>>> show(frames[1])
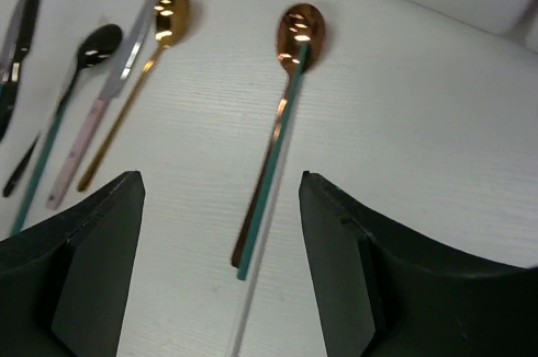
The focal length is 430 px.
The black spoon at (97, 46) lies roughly 12.0 inches from the fingertips.
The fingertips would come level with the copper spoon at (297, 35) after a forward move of 7.1 inches.
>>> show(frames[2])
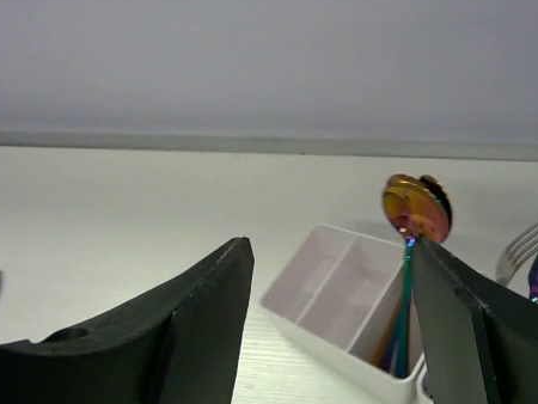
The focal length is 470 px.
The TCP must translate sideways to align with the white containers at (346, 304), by 0.6 inches right.
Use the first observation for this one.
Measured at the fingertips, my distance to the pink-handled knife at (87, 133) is 11.2 inches.
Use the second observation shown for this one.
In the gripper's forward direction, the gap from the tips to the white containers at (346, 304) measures 4.9 inches.
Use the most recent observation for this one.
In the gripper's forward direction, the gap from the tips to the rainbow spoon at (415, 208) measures 4.6 inches.
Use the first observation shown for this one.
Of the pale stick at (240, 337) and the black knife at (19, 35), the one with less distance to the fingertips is the pale stick.
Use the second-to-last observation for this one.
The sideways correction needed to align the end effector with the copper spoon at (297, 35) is 2.3 inches right.
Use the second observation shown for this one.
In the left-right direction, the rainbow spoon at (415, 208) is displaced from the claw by 2.3 inches right.
